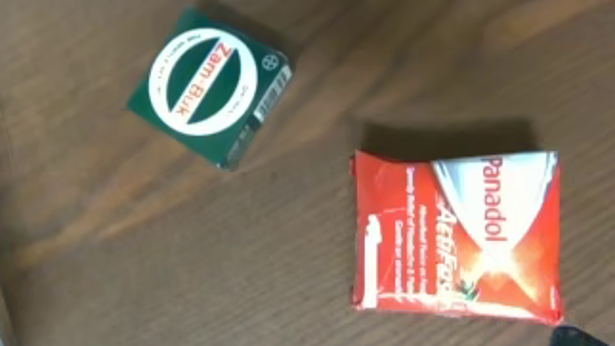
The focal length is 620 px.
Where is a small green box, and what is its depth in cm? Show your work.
Pixel: (207, 94)
Edge pixels: (178, 141), (244, 35)
Span in pixels = √((244 - 178)² + (141 - 35)²) = 125 px
Real span ≈ 6.2 cm
Distance from the camera = focal length × real span / span in pixels = 620 × 6.2 / 125 = 30.8 cm
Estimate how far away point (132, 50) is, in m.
0.352
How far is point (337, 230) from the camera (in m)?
0.303
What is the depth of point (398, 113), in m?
0.309
